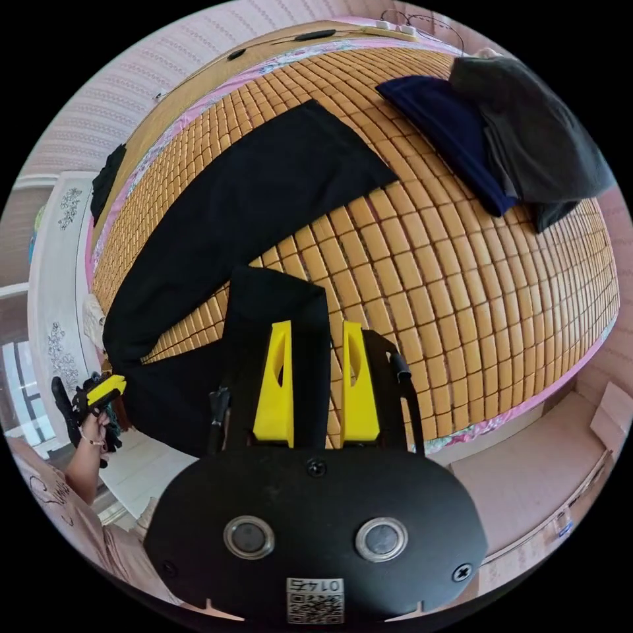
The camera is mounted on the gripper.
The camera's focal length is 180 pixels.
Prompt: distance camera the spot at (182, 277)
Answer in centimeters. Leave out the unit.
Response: 26.8

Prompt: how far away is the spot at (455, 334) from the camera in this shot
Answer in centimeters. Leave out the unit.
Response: 18.0

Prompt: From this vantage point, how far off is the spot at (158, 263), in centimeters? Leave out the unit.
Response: 28.2

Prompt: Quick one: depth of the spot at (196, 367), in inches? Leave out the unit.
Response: 11.3

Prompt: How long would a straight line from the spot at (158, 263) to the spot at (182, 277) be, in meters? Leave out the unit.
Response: 0.097

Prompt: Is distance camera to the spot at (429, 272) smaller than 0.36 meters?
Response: yes

